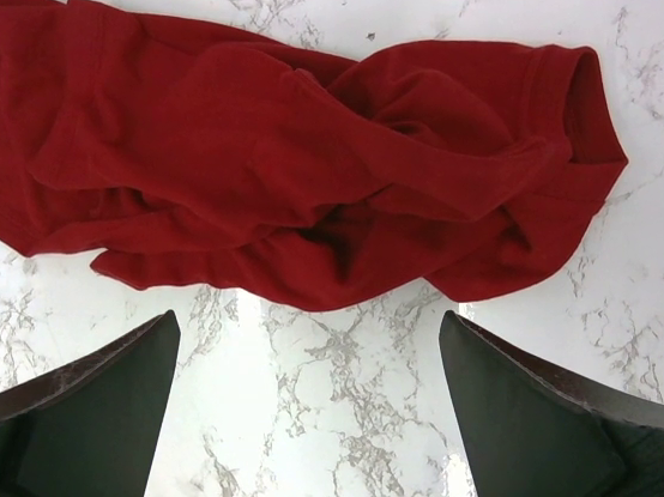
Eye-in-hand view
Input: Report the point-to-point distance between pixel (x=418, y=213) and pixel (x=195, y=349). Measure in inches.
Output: 6.8 inches
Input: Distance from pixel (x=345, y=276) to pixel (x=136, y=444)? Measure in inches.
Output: 6.3 inches
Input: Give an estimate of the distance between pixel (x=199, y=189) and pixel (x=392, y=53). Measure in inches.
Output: 5.2 inches
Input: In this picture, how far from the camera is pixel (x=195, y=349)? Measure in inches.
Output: 12.2 inches
